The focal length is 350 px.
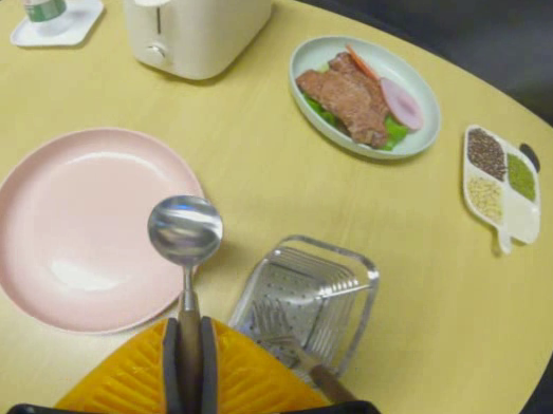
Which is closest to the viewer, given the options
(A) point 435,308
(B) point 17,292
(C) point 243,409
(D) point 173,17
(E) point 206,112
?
(C) point 243,409

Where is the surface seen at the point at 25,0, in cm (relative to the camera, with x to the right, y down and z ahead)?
(-31.7, -32.6, 29.2)

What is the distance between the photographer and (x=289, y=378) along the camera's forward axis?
99 millimetres

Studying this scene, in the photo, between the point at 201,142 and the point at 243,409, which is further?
the point at 201,142

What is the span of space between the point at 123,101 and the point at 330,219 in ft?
0.888

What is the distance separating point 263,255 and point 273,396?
22.6cm

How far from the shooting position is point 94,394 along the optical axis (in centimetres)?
7.6

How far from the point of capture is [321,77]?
0.381 metres

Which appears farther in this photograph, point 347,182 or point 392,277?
point 347,182

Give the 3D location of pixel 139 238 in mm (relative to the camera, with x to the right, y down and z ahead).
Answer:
(-120, 33, 288)

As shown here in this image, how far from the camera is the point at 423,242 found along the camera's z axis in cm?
35.0

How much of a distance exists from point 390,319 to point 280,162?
21.4 cm

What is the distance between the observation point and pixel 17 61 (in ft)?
1.122

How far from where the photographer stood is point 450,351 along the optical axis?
0.310 meters

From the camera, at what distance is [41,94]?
32.9 centimetres

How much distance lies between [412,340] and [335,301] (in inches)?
4.20

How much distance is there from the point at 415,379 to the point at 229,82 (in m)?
0.432

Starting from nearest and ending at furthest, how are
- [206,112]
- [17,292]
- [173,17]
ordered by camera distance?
1. [17,292]
2. [173,17]
3. [206,112]

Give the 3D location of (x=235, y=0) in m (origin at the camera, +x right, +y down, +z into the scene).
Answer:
(-0.029, -0.243, 0.296)

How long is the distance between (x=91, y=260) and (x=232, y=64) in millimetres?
312

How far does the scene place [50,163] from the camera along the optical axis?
11.18 inches

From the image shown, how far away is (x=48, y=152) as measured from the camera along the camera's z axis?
0.913 ft

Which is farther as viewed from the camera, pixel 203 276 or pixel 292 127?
pixel 292 127
